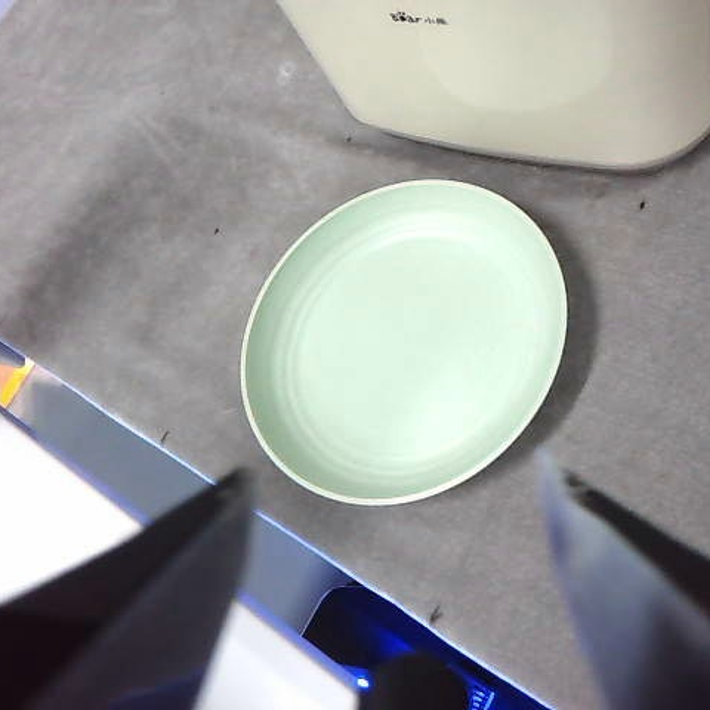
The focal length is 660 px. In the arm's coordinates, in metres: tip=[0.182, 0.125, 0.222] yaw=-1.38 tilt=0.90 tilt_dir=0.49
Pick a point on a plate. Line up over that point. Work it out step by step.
Plate: at (406, 337)
Going straight down, the gripper lands at: (558, 605)
Offset right in the picture ≈ -0.072 m
Offset up in the picture ≈ 0.148 m
Picture right, in the arm's axes = (cos(yaw), sin(yaw)) = (cos(-1.38), sin(-1.38)) = (0.190, -0.982)
Picture up, in the arm's axes = (-sin(yaw), cos(yaw)) = (0.982, 0.190)
Move = offset right × picture right + offset up × picture up = -0.072 × (0.190, -0.982) + 0.148 × (0.982, 0.190) = (0.132, 0.099) m
Target = tip + move = (0.182, 0.125) + (0.132, 0.099) = (0.314, 0.224) m
Distance to move = √(0.132² + 0.099²) = 0.165 m
Already lined up (within 0.02 m)? 0.165 ≥ 0.02, so no
